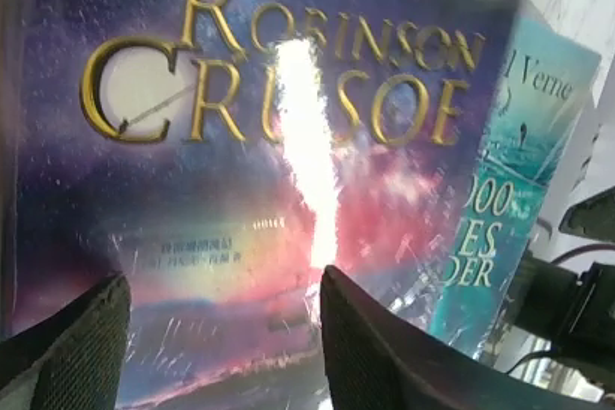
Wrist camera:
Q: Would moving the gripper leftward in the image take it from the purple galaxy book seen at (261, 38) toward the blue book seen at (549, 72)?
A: no
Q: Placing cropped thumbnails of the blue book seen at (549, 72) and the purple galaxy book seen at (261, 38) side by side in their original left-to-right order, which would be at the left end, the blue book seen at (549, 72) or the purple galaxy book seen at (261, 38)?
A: the purple galaxy book
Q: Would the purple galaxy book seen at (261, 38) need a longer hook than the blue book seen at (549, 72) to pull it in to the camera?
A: no
